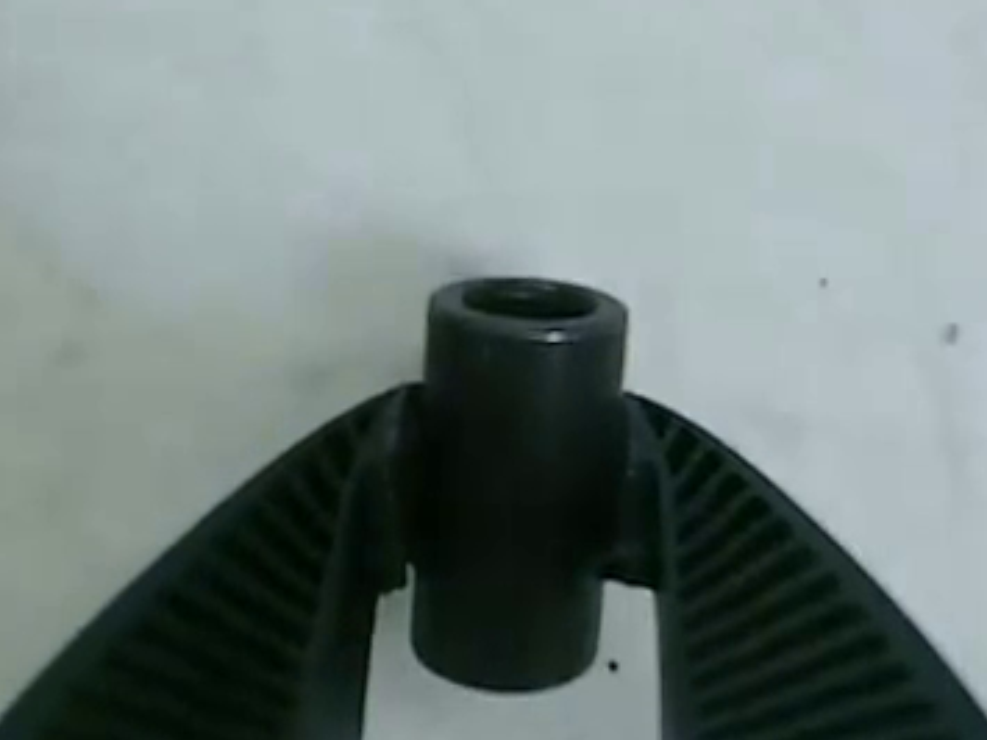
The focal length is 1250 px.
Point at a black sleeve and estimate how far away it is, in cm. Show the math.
Pixel: (512, 496)
Edges: (515, 279), (515, 691)
Apparent size = 691 - 279 = 412 px
Physical size ≈ 4.1 cm
Depth = focal length * physical size / apparent size = 1250 * 4.1 / 412 = 12.4 cm
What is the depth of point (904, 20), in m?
0.132
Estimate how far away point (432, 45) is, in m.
0.133
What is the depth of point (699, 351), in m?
0.136
